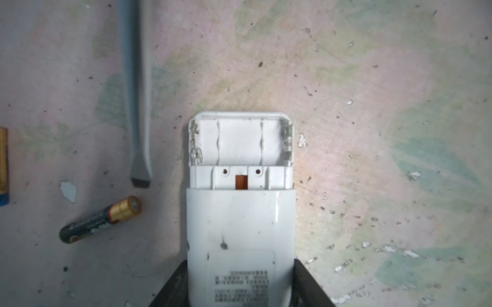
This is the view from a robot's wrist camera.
If the photo is flipped horizontally, on which side of the white plastic remote control would the black-and-gold AAA battery @ <100, 219> appear: right or left?
[A] left
[B] right
B

Reading across the image the way English is read, which one comes later, the white plastic remote control or the black-and-gold AAA battery @ <100, 219>?
[A] the black-and-gold AAA battery
[B] the white plastic remote control
B

